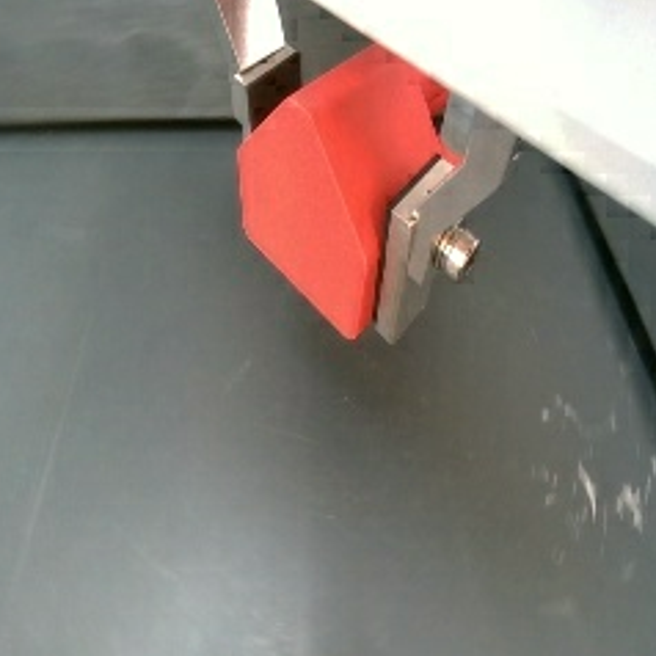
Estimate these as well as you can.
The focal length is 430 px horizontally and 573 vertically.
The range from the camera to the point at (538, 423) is 18 centimetres.
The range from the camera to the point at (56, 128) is 26 centimetres.
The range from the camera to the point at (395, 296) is 12 centimetres.
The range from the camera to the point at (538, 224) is 23 centimetres.
